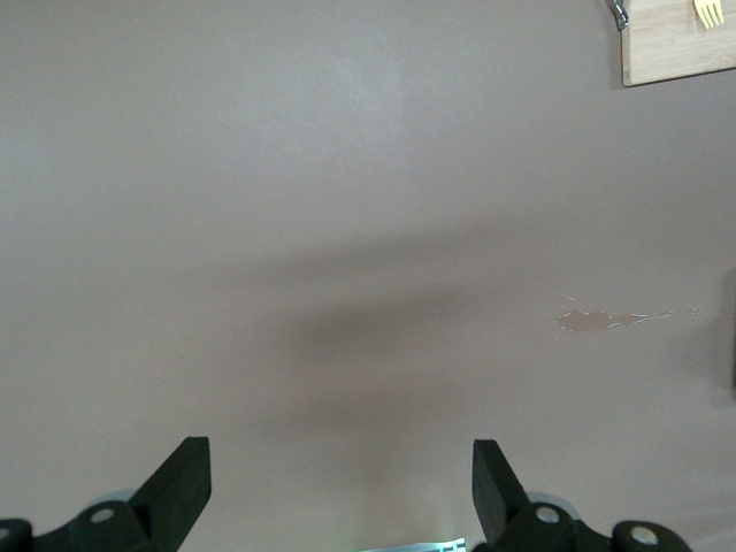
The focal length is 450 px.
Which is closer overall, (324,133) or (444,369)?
(324,133)

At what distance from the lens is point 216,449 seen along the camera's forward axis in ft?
2.019

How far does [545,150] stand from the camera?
0.519 metres

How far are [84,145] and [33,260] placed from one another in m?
0.159

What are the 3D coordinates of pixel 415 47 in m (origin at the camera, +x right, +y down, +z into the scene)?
(0.049, -0.257, 0.487)

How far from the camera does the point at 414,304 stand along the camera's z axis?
56.6 centimetres

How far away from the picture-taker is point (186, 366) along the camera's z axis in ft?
1.912

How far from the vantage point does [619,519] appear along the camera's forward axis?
2.169 feet

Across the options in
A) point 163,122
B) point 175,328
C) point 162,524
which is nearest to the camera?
point 162,524

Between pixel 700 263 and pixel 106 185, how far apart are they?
0.735 metres

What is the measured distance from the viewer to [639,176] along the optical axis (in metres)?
0.529

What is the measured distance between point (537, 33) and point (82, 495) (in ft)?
2.766

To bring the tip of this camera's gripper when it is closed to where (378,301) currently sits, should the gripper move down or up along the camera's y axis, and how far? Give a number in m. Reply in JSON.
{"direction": "up", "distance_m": 0.036}

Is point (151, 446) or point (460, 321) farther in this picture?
point (151, 446)

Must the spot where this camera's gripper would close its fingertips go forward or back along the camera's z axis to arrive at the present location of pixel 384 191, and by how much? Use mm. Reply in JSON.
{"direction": "forward", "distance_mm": 364}

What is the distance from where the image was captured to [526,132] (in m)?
0.513

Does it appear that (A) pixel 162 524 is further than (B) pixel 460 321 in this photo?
No

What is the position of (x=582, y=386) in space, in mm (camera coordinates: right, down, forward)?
(286, 144, 602)

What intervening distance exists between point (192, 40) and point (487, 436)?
61.1 cm

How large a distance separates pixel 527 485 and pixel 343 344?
0.345 meters

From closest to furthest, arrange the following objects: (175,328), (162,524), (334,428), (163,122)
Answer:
(162,524) → (163,122) → (175,328) → (334,428)

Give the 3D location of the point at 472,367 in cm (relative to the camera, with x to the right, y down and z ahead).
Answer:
(13.3, 11.5, 59.1)

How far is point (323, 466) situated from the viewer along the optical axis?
0.627 metres

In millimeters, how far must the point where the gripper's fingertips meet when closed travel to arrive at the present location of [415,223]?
402

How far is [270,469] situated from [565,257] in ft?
1.608

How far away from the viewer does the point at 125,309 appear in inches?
22.07

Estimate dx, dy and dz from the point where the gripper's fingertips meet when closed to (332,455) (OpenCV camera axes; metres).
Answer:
(-0.044, 0.183, 0.459)
